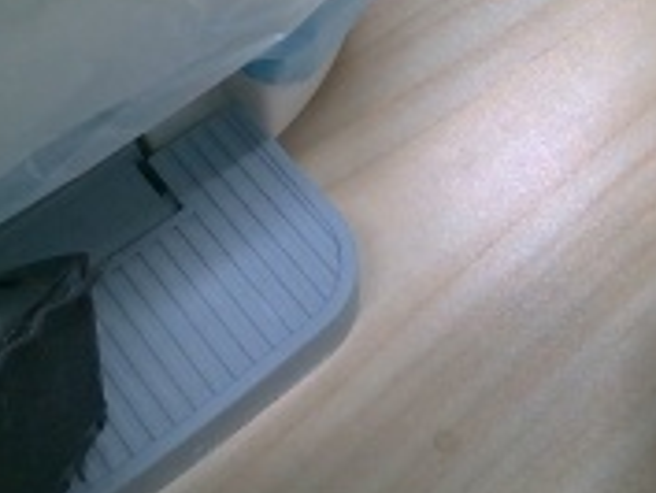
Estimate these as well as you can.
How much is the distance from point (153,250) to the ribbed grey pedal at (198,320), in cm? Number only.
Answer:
1.5
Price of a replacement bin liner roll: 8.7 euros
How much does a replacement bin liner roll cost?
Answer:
8.7 euros
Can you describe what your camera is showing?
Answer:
A close, slightly blurry view shows the rounded corner of a grey plastic object on a light wood-grain surface, with translucent plastic above it and something dark at the lower left.
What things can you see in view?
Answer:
I can see a grey plastic piece, some translucent plastic, something dark with a ragged edge, and a pale wooden surface.
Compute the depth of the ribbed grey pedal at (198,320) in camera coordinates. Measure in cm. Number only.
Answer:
12.4
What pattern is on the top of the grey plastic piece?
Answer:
Parallel lines or grooves
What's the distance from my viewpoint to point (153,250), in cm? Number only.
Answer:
13.1
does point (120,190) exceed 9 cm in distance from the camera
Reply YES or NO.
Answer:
YES
